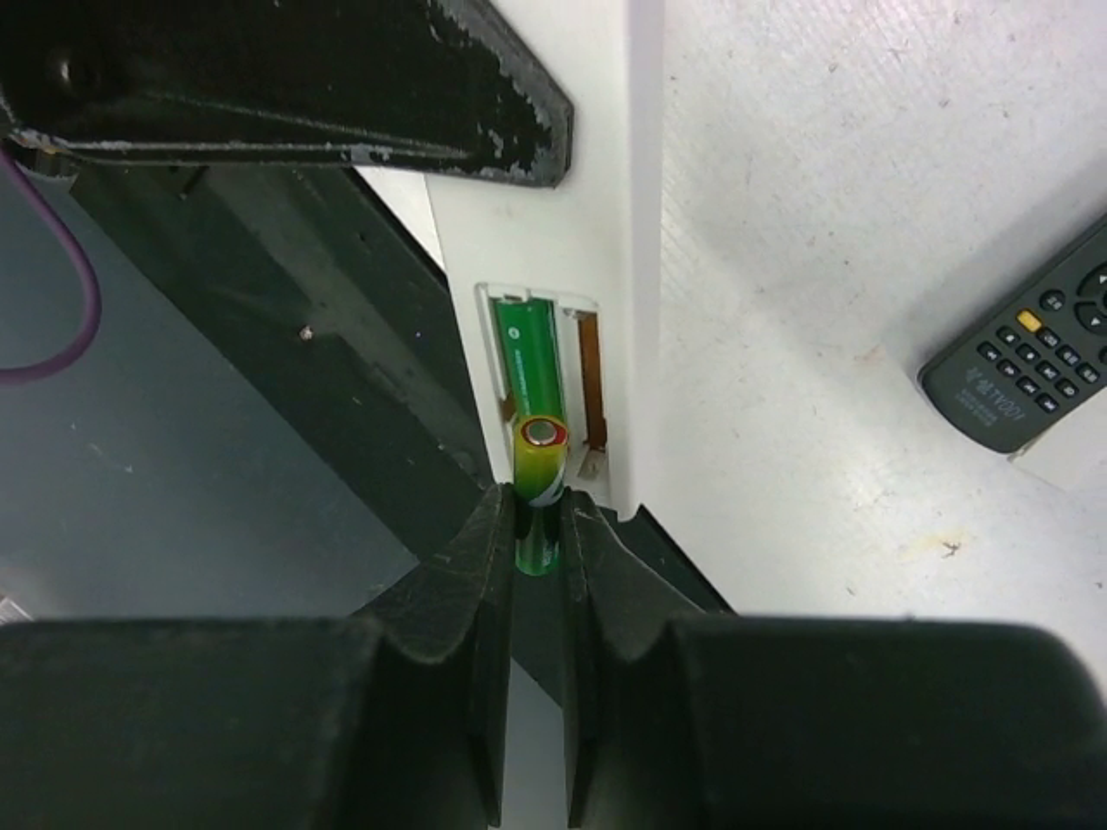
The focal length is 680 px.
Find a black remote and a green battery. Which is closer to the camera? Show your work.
Black remote: pixel (1028, 363), depth ≈ 24.0 cm
Green battery: pixel (524, 320), depth ≈ 12.3 cm
Comparison: 12.3 < 24.0
Answer: green battery
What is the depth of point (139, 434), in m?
0.422
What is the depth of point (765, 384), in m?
0.297
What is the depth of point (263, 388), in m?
0.376
